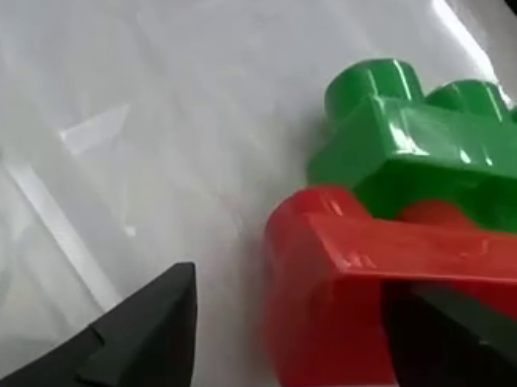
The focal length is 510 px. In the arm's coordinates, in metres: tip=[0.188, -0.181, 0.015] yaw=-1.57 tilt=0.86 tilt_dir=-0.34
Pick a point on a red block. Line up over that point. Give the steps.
Red block: at (351, 325)
Spot straight below the gripper: (289, 291)
Offset right in the image ≈ 0.011 m
Offset up in the image ≈ -0.007 m
Image right, in the arm's axes = (cos(yaw), sin(yaw)) = (cos(-1.57), sin(-1.57)) = (0.001, -1.000)
Image up, in the arm's axes = (-sin(yaw), cos(yaw)) = (1.000, 0.001)
Move = offset right * image right + offset up * image up = 0.011 * (0.001, -1.000) + (-0.007) * (1.000, 0.001) = (-0.007, -0.011) m
Goal = tip + move = (0.188, -0.181) + (-0.007, -0.011) = (0.181, -0.192) m
Length of the move = sqrt((-0.007)^2 + (-0.011)^2) = 0.013 m
Lined up before moving (within 0.02 m)? 0.013 < 0.02, so yes
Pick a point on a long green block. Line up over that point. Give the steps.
Long green block: at (509, 152)
Spot straight below the gripper: (289, 291)
Offset right in the image ≈ 0.061 m
Offset up in the image ≈ 0.041 m
Image right, in the arm's axes = (cos(yaw), sin(yaw)) = (cos(-1.57), sin(-1.57)) = (0.001, -1.000)
Image up, in the arm's axes = (-sin(yaw), cos(yaw)) = (1.000, 0.001)
Move = offset right * image right + offset up * image up = 0.061 * (0.001, -1.000) + 0.041 * (1.000, 0.001) = (0.041, -0.061) m
Goal = tip + move = (0.188, -0.181) + (0.041, -0.061) = (0.229, -0.242) m
Length of the move = sqrt(0.041^2 + (-0.061)^2) = 0.073 m
Lined up before moving (within 0.02 m)? 0.073 >= 0.02, so no
